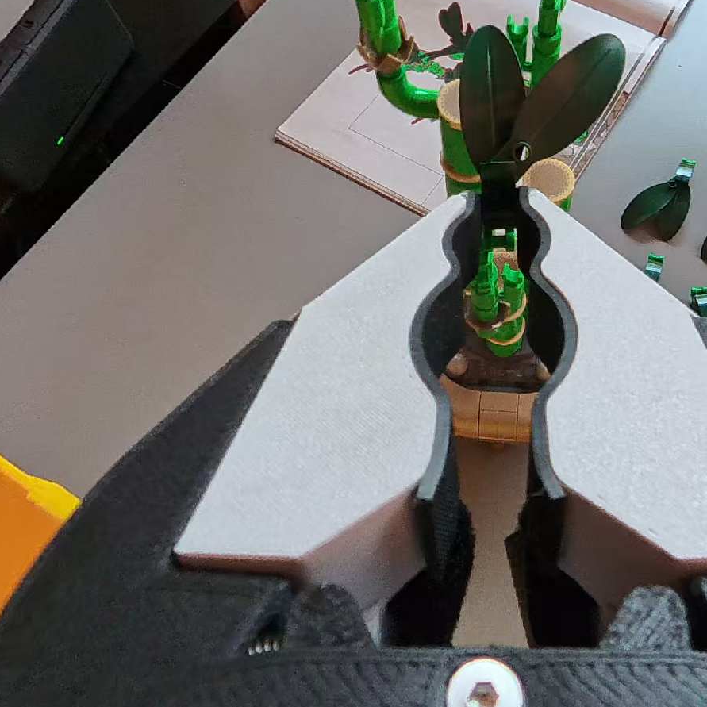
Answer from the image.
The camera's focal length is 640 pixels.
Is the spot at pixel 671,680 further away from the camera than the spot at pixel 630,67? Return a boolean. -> false
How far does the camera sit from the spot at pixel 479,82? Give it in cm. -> 13.7cm
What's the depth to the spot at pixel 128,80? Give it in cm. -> 43.9cm
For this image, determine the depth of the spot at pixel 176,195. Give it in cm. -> 40.1cm
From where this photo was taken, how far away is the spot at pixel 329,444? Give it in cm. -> 8.2cm
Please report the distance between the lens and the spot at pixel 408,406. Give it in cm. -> 8.4cm
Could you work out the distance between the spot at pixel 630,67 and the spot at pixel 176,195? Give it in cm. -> 28.8cm
